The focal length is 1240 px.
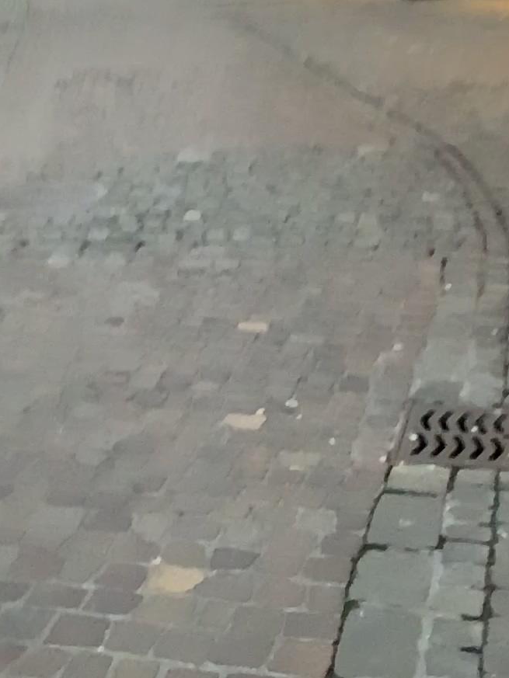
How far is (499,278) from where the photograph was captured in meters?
4.47

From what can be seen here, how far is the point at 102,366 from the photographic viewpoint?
12.4ft

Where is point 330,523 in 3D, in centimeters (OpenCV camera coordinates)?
(17, 41, 278)

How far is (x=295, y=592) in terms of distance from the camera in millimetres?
2491

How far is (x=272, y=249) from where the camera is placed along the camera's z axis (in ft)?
15.7

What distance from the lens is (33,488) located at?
117 inches

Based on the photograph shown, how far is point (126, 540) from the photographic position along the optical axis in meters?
2.71

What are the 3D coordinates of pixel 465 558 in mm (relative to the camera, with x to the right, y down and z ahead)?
(448, 468, 2630)

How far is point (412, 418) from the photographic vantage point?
11.0ft

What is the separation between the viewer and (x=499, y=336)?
398 cm

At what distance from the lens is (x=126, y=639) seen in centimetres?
234
